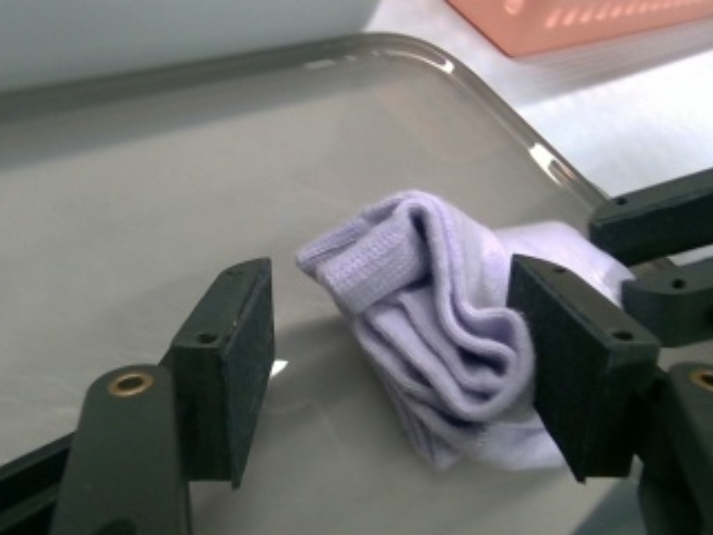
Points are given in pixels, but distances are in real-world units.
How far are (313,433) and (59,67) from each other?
120 mm

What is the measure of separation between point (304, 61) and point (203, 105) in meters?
0.048

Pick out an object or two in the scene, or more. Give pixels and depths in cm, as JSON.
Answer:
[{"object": "grey metal tray", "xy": [92, 210], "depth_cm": 12.3}, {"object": "lilac sock", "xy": [426, 324], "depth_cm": 9.3}]

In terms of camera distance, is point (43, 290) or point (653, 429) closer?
point (653, 429)

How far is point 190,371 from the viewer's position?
69 mm

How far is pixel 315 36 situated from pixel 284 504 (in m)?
0.160

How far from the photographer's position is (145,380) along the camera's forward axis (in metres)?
0.066

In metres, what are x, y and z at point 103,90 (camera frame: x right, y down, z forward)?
(-0.076, -0.053, 0.142)

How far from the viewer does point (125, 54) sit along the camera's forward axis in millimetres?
140

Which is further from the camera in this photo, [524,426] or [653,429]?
[524,426]

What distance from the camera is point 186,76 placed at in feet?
0.514

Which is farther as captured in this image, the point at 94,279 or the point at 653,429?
the point at 94,279

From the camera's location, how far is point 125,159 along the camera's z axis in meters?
0.135

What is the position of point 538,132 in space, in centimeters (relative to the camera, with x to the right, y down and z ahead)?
(7.8, -5.8, 20.9)

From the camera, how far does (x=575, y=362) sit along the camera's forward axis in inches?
2.85

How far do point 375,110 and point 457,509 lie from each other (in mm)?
136

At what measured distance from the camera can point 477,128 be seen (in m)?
0.194

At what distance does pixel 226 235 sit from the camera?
0.131m
